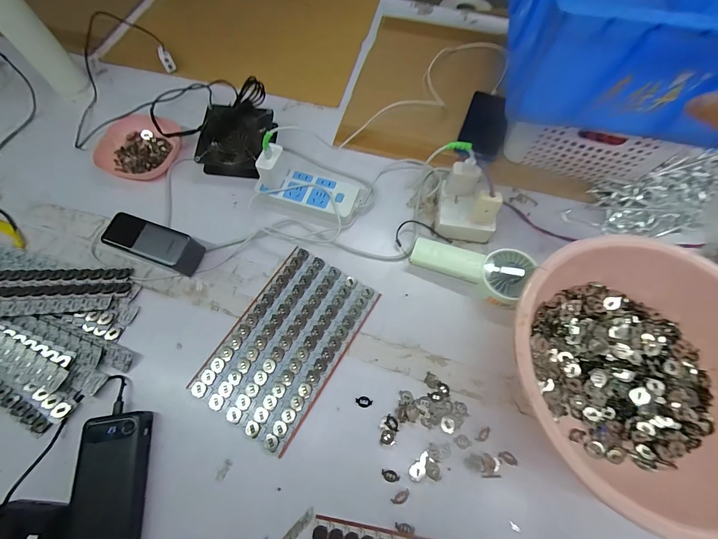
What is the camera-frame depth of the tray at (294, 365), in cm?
45.5
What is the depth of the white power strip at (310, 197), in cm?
54.1
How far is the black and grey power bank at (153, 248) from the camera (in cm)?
48.4
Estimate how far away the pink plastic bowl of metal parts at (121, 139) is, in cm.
59.6
